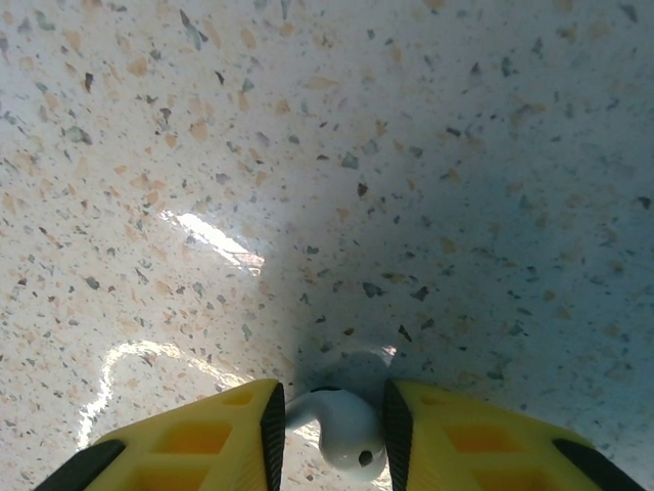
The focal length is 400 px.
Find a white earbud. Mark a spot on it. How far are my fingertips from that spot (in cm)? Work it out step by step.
Where the fingertips would meet: at (334, 398), depth ≈ 9.3 cm
White earbud: at (345, 432), depth ≈ 8.7 cm
Forward = object depth − fingertip depth = 8.7 − 9.3 = -0.6 cm
Right of the fingertips ≈ 0.2 cm
Down from the fingertips ≈ 0.5 cm
Straight-line distance = √(forward² + right² + down²) = √((-0.6)² + 0.2² + 0.5²) = 0.8 cm
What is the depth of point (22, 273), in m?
0.105
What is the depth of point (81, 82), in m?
0.081
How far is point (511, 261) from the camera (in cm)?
7.4
